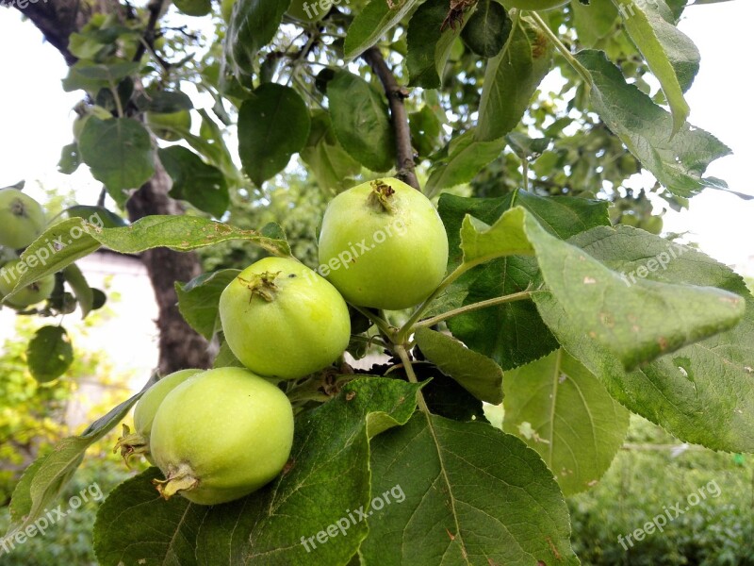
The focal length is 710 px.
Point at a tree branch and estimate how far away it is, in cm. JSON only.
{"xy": [395, 115], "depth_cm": 42.6}
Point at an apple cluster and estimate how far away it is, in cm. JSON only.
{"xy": [286, 342], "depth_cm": 24.1}
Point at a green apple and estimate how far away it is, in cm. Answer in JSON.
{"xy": [221, 436], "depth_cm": 22.5}
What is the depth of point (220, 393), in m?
0.231
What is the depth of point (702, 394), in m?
0.260
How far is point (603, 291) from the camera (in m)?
0.188
